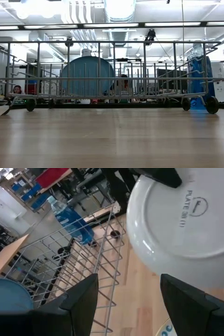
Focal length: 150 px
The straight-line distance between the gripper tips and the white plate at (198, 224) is 132 millimetres.
